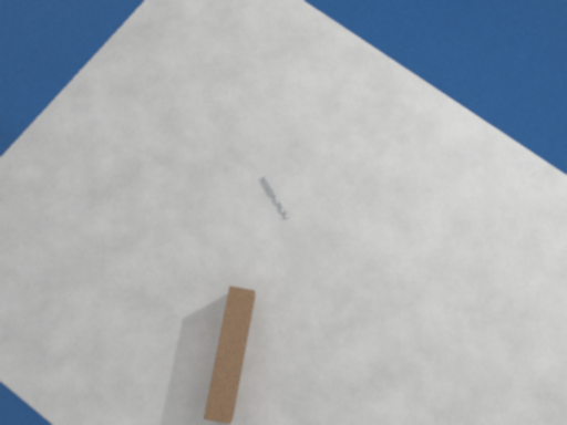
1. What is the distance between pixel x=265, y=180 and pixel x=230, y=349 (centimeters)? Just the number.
27.2
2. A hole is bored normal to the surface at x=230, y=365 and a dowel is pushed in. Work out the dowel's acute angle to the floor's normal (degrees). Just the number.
0
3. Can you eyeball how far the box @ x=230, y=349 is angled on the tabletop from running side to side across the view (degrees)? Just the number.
80
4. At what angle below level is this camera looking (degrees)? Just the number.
76
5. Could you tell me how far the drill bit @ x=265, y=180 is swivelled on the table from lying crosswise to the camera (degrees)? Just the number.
59
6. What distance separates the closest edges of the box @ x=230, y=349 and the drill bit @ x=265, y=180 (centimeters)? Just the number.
12.8
